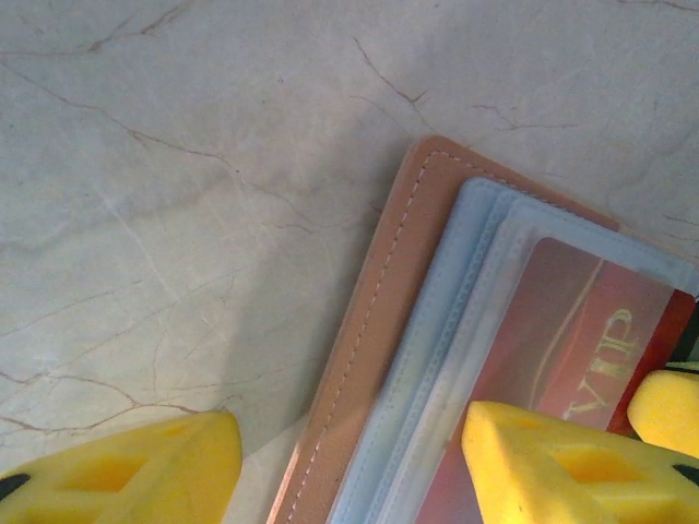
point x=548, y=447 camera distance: 70 mm.
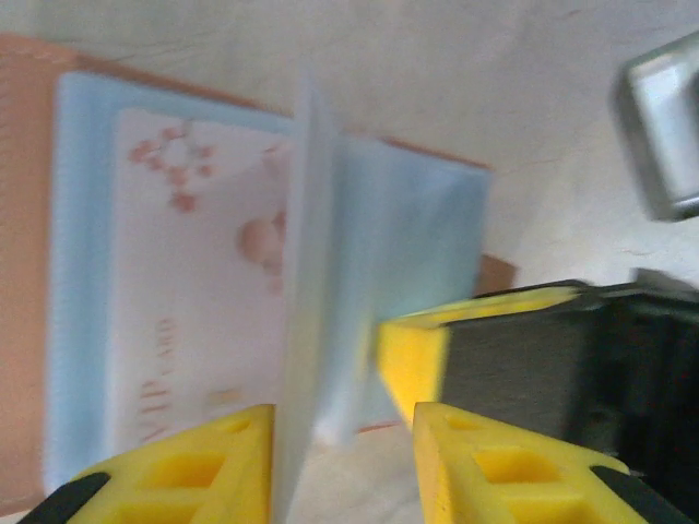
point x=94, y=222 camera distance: 95 mm.
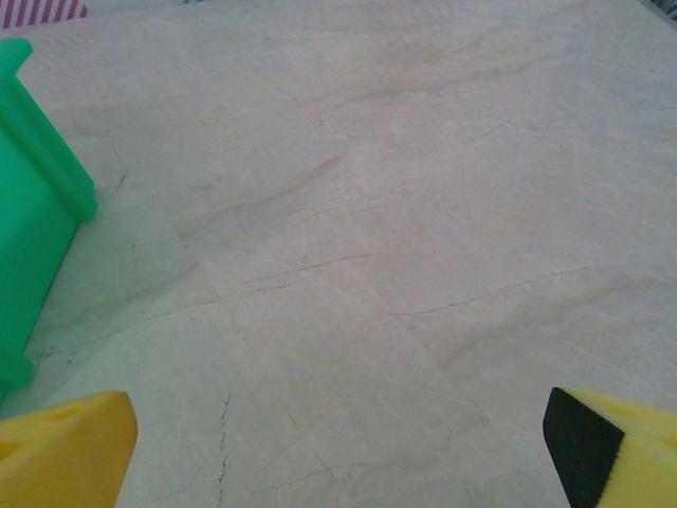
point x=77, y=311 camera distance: 185 mm.
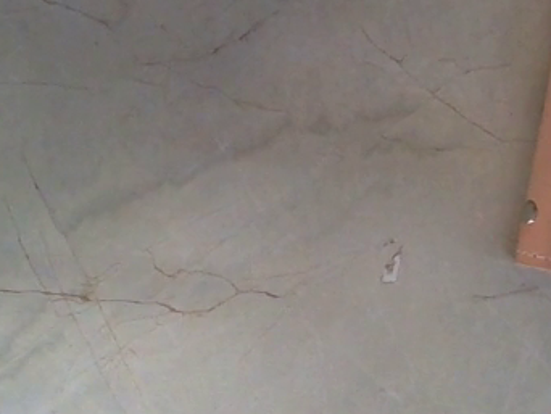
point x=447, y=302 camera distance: 200 mm.
